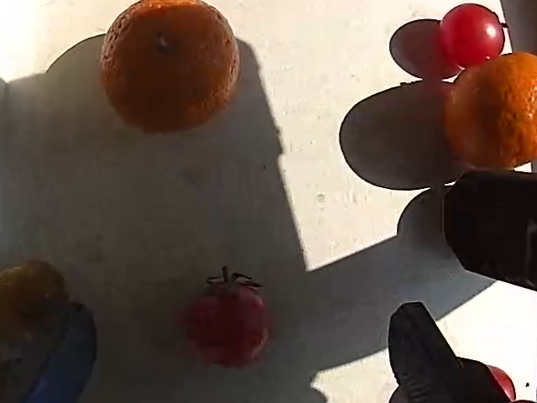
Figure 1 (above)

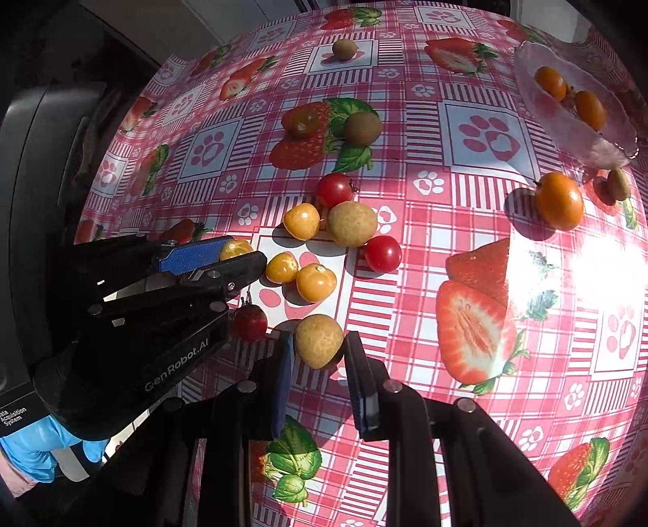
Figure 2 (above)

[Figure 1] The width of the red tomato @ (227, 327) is twenty-two millimetres.
